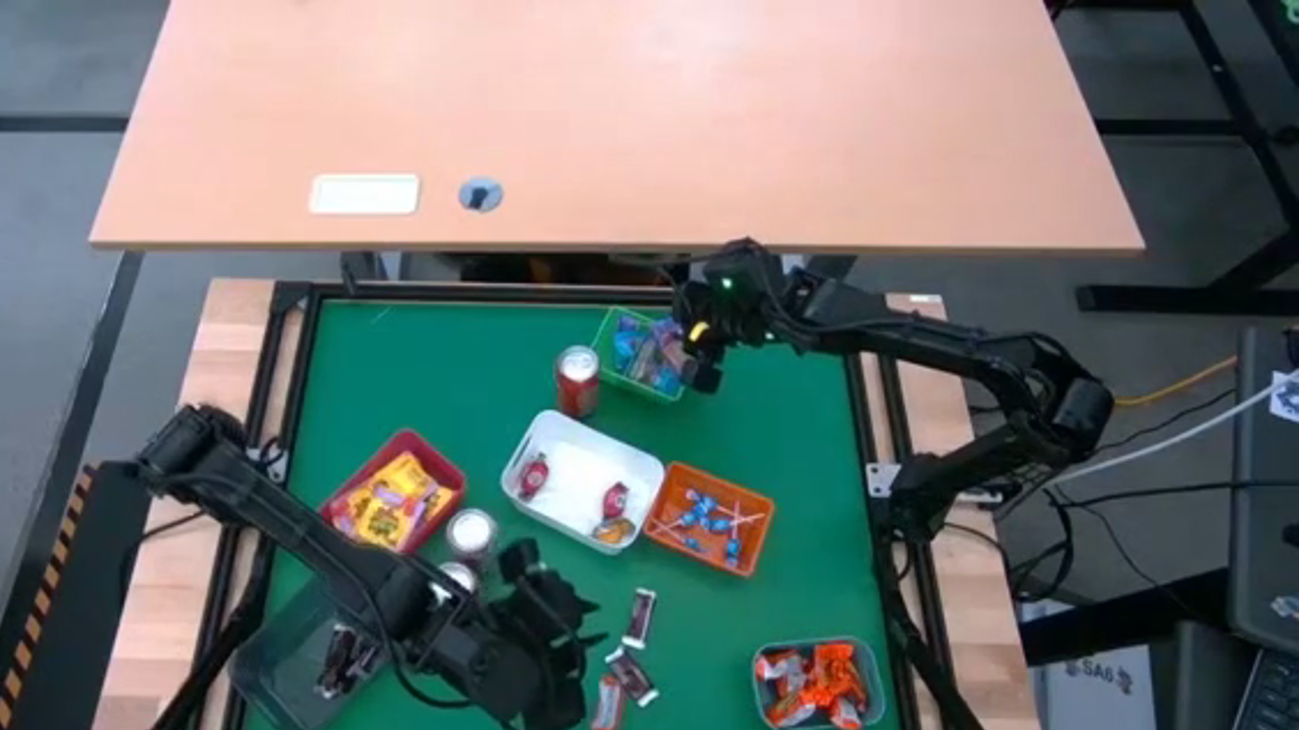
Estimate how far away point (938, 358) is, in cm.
71.9
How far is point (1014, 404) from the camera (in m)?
0.687
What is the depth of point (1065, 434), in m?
0.677
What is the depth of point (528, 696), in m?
0.700
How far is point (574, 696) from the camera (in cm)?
67.2
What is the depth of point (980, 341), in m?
0.697
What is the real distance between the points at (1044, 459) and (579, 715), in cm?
50.5
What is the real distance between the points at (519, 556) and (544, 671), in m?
0.112
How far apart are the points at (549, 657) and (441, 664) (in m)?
0.128
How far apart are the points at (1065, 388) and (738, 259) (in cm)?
33.8
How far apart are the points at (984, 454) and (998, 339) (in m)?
0.155
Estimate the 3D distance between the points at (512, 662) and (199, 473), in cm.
30.7
